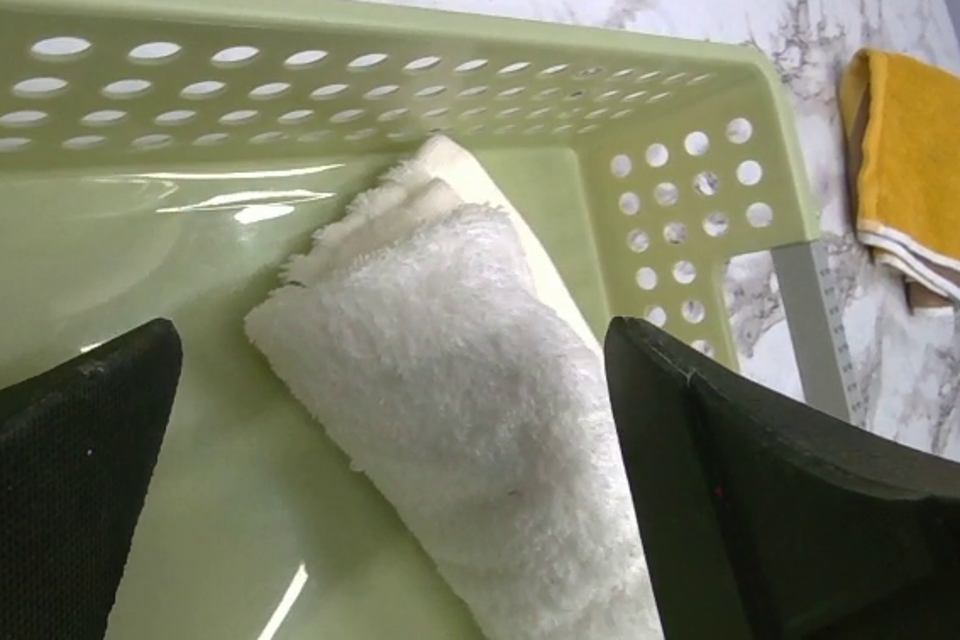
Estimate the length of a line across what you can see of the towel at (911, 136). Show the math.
Actual size ≈ 13.5 cm
Endpoints: (901, 271), (918, 61)
Size in the image = √((918 − 901)² + (271 − 61)²) = 211 px
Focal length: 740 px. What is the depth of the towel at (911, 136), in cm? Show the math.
Depth = focal length × actual size ÷ size in the image = 740 × 13.5 ÷ 211 = 47.3 cm
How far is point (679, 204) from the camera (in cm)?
26.1
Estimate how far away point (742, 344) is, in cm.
35.6
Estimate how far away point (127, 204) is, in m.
0.184
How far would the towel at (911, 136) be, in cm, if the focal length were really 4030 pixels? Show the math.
Depth = focal length × actual size ÷ size in the image = 4030 × 13.5 ÷ 211 = 257.8 cm
